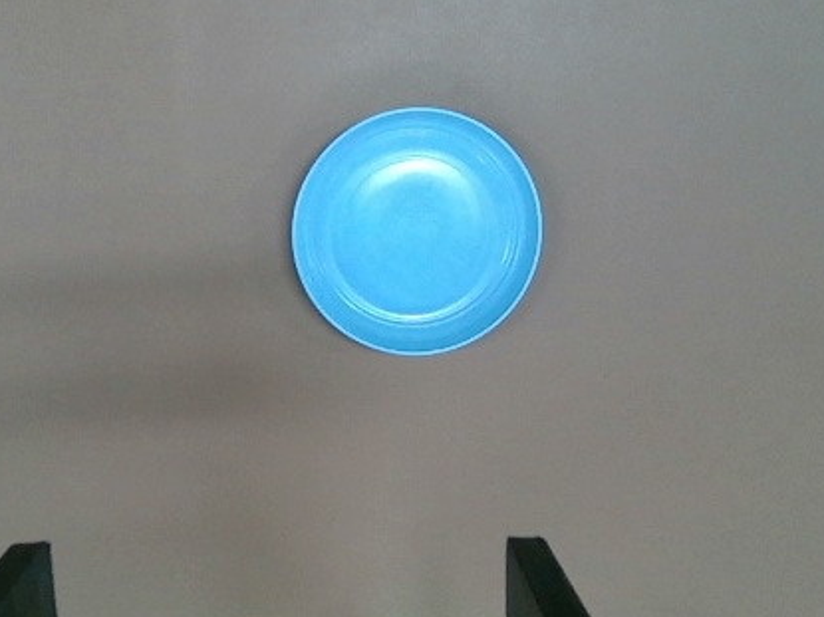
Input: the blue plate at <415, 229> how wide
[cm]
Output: 19.7
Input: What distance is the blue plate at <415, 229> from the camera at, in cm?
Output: 62.5
